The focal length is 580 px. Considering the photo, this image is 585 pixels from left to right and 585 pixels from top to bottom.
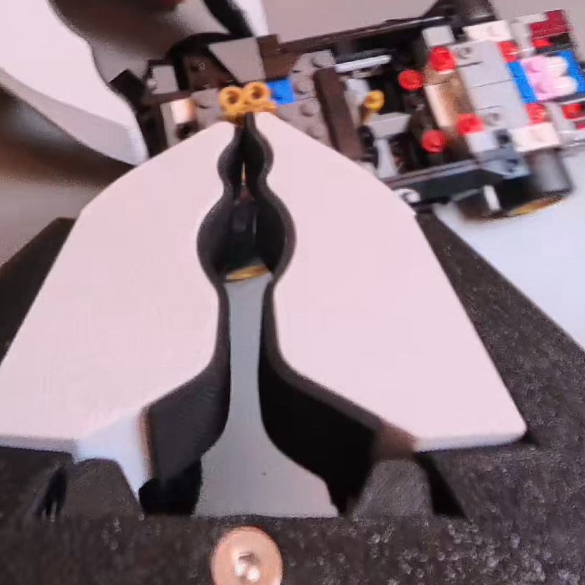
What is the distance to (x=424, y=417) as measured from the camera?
72 mm

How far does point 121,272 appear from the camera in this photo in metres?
0.085

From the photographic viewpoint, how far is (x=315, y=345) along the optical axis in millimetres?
78

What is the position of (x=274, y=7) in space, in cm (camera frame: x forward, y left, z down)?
(20.8, 0.7, -11.2)

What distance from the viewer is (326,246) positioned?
0.091m

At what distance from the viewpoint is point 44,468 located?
0.065m

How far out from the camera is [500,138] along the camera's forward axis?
0.594 ft

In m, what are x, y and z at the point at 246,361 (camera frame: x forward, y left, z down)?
(0.191, 0.016, 0.019)

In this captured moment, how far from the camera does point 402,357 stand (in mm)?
78

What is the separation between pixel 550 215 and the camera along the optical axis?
8.24 inches

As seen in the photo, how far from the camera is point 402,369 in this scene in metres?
0.076
